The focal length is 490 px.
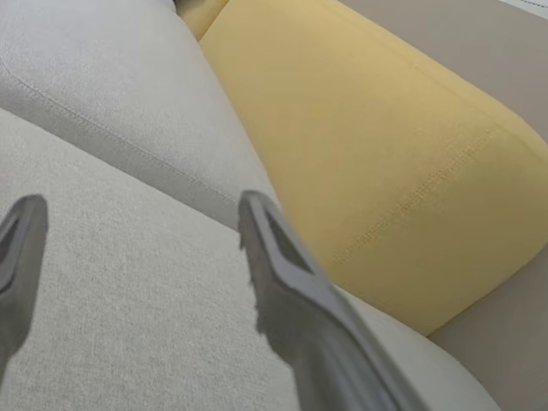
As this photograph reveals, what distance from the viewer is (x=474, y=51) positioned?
4.098 feet

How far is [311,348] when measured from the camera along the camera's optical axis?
0.079 m

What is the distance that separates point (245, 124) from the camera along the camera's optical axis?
1.160 metres

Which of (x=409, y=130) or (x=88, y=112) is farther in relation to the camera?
(x=409, y=130)

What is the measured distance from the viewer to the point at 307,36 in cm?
115.9

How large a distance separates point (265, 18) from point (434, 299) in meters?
0.843

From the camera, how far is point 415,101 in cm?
85.6

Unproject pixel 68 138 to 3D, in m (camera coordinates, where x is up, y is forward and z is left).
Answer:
(0.084, 0.586, 0.259)

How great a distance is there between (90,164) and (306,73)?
734mm

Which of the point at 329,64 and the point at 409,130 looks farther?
the point at 329,64

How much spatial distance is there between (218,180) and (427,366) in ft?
1.166

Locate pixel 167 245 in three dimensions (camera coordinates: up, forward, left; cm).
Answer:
(-3.5, 42.2, 9.1)

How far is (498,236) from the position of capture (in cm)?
86.0

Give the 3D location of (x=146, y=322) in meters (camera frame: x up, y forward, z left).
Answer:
(-0.079, 0.327, 0.084)

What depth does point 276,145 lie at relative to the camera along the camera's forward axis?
103.7 cm

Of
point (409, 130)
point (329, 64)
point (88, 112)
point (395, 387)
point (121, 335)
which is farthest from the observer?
point (329, 64)

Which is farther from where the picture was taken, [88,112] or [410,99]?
[410,99]

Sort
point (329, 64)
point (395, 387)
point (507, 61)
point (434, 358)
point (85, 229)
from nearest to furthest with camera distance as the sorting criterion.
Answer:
point (395, 387) → point (85, 229) → point (434, 358) → point (329, 64) → point (507, 61)

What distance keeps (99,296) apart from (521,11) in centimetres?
120.4

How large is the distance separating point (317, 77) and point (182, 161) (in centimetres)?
46.2

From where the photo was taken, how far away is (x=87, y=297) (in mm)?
301

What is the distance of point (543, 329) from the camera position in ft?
2.965

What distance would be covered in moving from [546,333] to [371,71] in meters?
0.506
